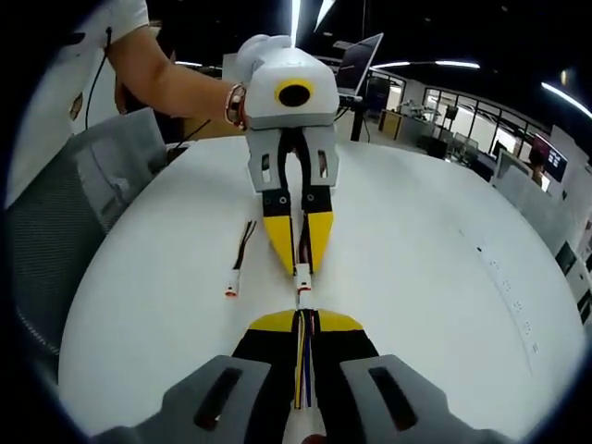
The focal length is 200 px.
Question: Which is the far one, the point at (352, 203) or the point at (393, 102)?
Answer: the point at (393, 102)

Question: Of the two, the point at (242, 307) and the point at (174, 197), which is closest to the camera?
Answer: the point at (242, 307)

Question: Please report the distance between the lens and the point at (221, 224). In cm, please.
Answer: 22.7 centimeters

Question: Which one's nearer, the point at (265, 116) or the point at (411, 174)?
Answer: the point at (265, 116)

